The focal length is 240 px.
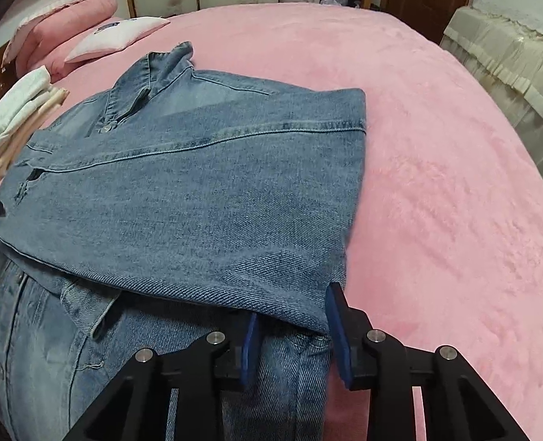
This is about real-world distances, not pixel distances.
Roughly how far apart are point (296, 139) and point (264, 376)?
0.164 metres

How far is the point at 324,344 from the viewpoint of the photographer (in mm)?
102

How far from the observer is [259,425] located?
0.086 metres

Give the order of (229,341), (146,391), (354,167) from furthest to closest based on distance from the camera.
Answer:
(354,167) > (229,341) > (146,391)

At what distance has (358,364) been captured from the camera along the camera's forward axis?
0.214ft

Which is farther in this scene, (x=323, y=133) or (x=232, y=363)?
(x=323, y=133)

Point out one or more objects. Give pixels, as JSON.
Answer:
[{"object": "covered cabinet", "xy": [528, 79]}]

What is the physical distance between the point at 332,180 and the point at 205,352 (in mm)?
129

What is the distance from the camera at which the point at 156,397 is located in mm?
53

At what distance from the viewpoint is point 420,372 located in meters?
0.056

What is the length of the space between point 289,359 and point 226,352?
4.1 cm

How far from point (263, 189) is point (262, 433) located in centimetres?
14.3

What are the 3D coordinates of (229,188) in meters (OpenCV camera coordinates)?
(-0.028, -0.021, 0.158)

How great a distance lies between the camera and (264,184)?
0.156 meters

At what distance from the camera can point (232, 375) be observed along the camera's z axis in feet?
0.209

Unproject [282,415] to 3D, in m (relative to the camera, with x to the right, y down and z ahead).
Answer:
(0.004, 0.094, 0.089)

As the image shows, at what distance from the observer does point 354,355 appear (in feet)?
0.229

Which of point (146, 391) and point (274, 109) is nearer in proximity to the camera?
point (146, 391)
